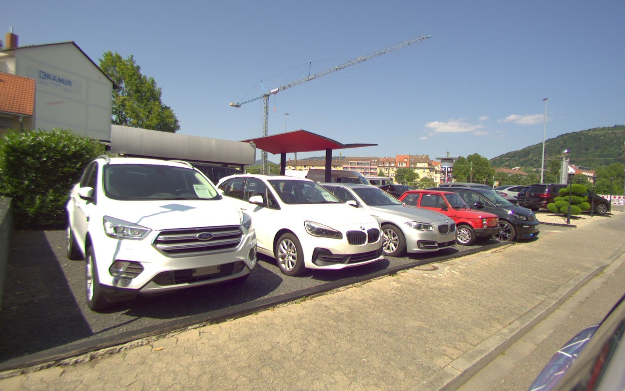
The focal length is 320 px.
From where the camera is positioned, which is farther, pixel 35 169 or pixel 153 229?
pixel 35 169

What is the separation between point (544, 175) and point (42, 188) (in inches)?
1497

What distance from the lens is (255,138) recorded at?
22.3m

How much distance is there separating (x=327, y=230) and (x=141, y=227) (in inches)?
96.7

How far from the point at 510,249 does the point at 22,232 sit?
11.6 m

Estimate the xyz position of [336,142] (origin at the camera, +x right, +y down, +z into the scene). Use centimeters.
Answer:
(175, -296, 2013)

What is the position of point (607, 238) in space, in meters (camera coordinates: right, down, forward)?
(9.69, 1.45, 10.47)

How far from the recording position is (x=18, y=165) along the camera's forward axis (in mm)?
7448

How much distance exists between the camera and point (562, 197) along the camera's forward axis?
53.7 ft

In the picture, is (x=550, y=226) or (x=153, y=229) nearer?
(x=153, y=229)

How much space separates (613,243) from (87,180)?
538 inches

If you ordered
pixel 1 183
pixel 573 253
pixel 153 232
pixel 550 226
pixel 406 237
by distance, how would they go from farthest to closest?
1. pixel 550 226
2. pixel 573 253
3. pixel 1 183
4. pixel 406 237
5. pixel 153 232

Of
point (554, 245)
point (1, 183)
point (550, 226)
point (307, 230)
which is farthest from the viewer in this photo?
point (550, 226)

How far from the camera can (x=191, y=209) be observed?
357 cm

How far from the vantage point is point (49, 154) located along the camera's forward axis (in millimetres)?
7815

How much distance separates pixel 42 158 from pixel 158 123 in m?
39.7

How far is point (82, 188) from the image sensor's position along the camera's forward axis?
12.9ft

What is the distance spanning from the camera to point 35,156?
761cm

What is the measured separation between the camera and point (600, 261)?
6998 mm

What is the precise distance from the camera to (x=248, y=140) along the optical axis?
23279 mm

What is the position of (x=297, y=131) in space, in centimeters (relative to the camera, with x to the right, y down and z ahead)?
(-66, -338, 1888)

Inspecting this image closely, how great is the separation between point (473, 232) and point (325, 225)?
5177 mm
